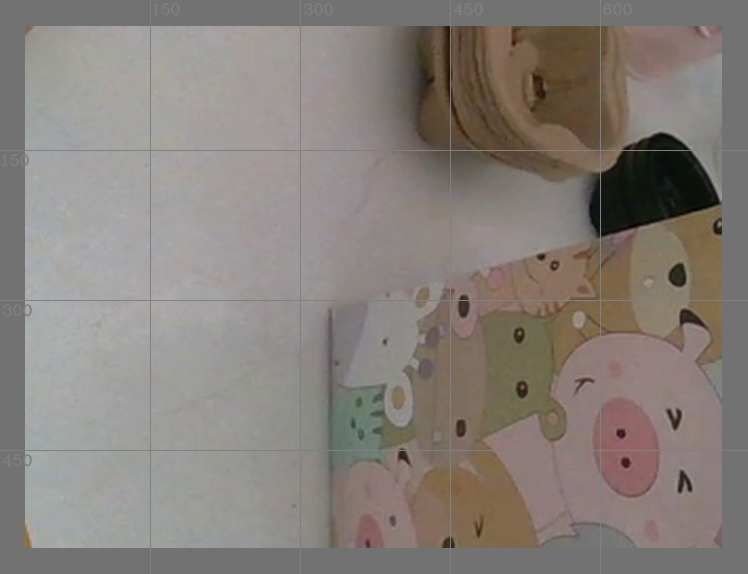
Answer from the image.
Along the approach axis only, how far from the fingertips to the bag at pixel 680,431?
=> 0.109 m
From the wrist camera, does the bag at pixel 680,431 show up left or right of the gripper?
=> right
